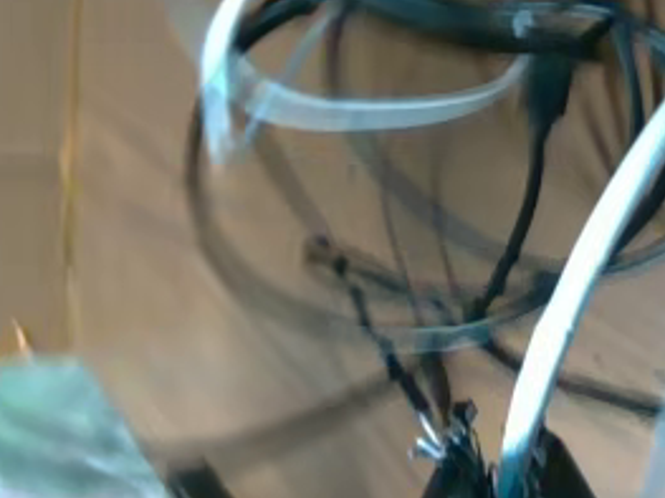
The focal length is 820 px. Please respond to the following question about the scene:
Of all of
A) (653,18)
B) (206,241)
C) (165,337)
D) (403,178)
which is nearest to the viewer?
(653,18)

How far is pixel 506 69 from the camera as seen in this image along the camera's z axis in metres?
0.299

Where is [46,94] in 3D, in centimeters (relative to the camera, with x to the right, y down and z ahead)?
(-26.4, -14.7, 82.7)

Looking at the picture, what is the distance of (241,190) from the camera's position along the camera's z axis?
514 millimetres

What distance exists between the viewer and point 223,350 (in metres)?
0.555

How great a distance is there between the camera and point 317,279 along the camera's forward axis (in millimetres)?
439

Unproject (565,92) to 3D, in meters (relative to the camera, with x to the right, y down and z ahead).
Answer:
(0.080, -0.054, 0.273)

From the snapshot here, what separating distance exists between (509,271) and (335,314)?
13.7 centimetres

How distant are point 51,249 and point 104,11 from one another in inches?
10.44

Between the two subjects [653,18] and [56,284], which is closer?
[653,18]

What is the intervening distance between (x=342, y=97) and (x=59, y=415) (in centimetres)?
66.2

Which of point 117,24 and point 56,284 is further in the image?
point 56,284

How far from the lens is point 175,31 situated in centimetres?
59.3

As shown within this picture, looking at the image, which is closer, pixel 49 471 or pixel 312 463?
pixel 312 463

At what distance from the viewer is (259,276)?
0.501 meters

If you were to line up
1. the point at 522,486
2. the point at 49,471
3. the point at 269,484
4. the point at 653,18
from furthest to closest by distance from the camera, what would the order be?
1. the point at 49,471
2. the point at 269,484
3. the point at 653,18
4. the point at 522,486

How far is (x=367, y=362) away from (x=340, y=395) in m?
0.034

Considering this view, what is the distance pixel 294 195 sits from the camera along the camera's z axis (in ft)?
1.492

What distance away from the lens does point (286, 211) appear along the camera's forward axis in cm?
46.2

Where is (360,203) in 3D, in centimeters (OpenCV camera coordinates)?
(1.5, -2.2, 39.5)

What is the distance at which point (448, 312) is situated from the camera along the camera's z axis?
0.341 meters

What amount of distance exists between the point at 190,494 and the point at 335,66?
1.035 feet

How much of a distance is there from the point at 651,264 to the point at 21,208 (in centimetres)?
72.7
